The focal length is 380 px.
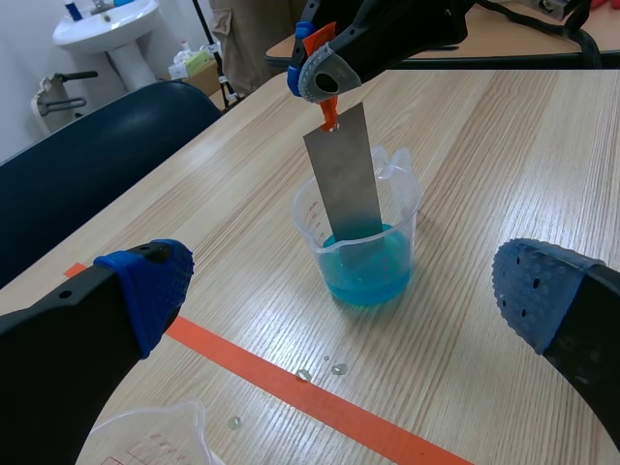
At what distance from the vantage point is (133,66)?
2056 mm

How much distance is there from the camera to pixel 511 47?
57.3cm

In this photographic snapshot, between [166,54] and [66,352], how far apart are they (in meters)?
2.442

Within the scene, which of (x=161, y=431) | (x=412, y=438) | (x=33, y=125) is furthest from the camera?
(x=33, y=125)

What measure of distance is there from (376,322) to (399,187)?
0.107 metres

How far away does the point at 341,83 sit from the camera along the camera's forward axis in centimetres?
18.3

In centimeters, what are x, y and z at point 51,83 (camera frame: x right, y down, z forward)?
(-127.7, -76.8, 184.3)

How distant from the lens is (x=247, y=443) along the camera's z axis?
0.837 ft

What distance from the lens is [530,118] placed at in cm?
44.4

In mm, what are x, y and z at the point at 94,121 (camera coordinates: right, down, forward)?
(-343, -187, 593)

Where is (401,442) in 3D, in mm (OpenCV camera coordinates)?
(54, 124, 232)

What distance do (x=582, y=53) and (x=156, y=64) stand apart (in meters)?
2.217

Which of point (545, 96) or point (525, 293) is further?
point (545, 96)

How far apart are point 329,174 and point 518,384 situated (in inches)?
7.05

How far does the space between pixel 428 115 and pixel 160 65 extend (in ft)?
6.984

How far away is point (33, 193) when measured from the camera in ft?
1.730

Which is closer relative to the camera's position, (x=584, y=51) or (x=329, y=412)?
(x=329, y=412)

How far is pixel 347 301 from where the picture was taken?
0.314 metres

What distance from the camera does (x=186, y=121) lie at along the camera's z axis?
655 mm

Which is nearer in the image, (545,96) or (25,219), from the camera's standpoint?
(545,96)

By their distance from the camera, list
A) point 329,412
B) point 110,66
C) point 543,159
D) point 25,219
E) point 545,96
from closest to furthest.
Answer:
point 329,412, point 543,159, point 545,96, point 25,219, point 110,66

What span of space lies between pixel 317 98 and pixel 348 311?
0.179 meters

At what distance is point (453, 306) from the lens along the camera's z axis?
0.291 m
